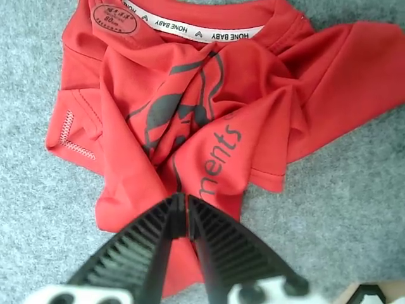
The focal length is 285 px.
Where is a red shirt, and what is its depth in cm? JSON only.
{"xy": [190, 114], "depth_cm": 20.5}
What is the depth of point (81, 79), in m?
0.23
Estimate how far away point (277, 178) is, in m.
0.20
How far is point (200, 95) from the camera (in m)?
0.20
